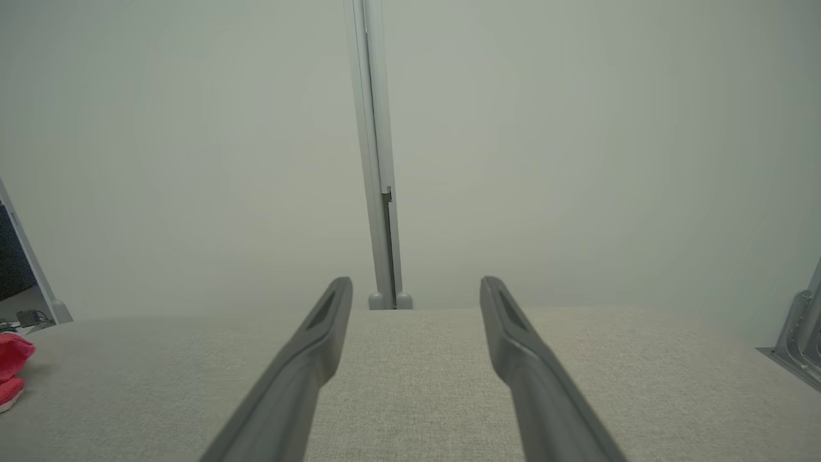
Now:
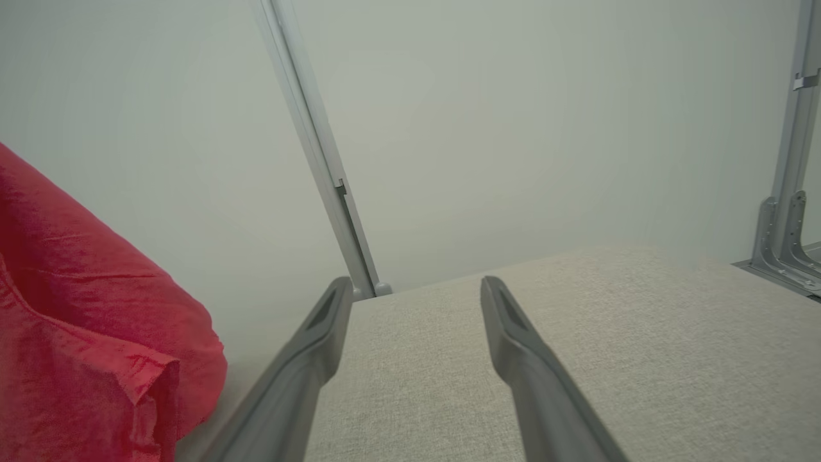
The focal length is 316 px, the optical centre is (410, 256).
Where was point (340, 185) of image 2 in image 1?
[387, 192]
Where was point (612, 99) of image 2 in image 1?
[669, 164]
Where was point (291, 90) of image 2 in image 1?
[361, 95]
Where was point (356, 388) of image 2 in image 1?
[387, 400]
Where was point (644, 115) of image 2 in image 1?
[697, 185]
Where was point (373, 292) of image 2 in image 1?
[394, 303]
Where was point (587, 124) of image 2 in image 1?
[639, 183]
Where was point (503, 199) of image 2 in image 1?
[541, 238]
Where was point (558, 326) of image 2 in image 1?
[591, 383]
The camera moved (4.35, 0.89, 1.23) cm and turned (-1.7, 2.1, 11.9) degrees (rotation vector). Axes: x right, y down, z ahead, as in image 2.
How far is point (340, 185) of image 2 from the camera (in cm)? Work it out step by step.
In image 1: (387, 192)
Lens distortion: small
Without the rotation = (387, 192) rotated by (1.7, -2.1, -11.9) degrees = (361, 189)
Shift in x = 361 − 340 = 21 px
Pixels from centre = 361 − 410 = -49 px
Depth = (focal length × move right − pixels from centre × move ahead) / shift = (316 × 4.35 − (-49) × 1.23) / 21 = (1374.6 − (-60.27)) / 21 = 1434.87 / 21 = 68.3 cm
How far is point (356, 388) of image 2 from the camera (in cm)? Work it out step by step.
In image 1: (387, 400)
Lens distortion: small
Without the rotation = (387, 400) rotated by (1.7, -2.1, -11.9) degrees = (405, 392)
Shift in x = 405 − 356 = 49 px
Pixels from centre = 405 − 410 = -5 px
Depth = (focal length × move right − pixels from centre × move ahead) / shift = (316 × 4.35 − (-5) × 1.23) / 49 = (1374.6 − (-6.15)) / 49 = 1380.75 / 49 = 28.2 cm
